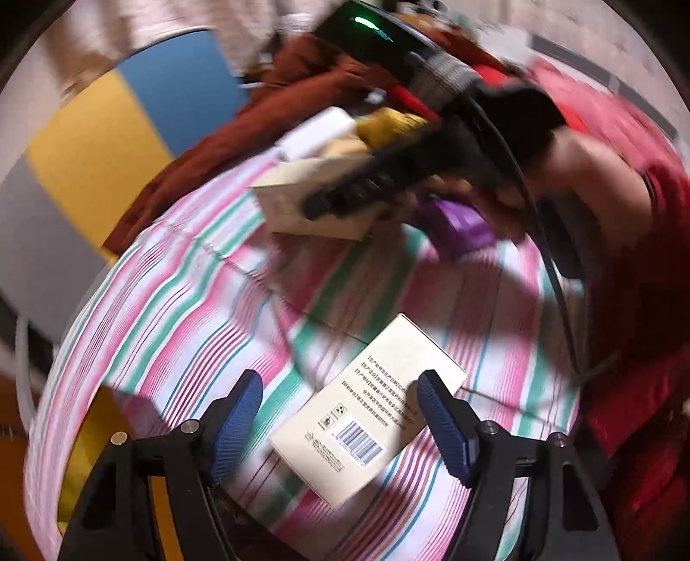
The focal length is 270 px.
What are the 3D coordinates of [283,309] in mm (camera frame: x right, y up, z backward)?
(-43, -6, -202)

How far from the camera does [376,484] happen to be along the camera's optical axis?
0.453 ft

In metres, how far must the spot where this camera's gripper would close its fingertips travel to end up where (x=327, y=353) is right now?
0.053

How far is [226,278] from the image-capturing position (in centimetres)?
23.1

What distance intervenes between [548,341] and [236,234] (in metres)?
0.306

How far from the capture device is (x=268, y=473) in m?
0.148

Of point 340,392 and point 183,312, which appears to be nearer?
point 340,392

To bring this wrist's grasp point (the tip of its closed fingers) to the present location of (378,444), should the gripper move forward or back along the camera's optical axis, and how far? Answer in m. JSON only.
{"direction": "back", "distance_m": 0.025}

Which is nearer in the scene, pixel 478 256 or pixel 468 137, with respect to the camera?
pixel 468 137

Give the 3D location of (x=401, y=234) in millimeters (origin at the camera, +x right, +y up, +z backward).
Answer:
(56, 60, -229)

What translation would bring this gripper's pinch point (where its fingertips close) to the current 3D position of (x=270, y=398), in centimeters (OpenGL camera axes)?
(-4.9, -3.5, -4.6)

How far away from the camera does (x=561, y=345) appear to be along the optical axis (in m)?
0.156

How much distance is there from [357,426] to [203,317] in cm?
17.5

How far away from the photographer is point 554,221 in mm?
104

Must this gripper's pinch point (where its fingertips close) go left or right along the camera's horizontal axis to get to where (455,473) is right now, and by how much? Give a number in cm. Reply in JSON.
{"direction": "right", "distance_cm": 3.7}

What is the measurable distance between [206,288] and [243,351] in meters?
0.084

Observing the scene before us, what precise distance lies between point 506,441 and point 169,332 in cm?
25.9

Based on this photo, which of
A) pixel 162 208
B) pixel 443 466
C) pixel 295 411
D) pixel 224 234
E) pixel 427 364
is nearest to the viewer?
pixel 427 364

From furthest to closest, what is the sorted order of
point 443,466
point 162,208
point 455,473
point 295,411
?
point 162,208 → point 295,411 → point 443,466 → point 455,473

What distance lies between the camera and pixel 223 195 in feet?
0.983

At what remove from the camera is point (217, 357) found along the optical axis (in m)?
0.195

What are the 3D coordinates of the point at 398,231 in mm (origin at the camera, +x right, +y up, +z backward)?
(54, 63, -231)

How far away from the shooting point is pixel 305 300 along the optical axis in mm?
205

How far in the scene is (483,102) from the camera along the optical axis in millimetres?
68

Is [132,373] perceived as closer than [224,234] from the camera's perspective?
Yes

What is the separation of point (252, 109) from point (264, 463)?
42.6cm

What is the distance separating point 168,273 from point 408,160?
10.84 inches
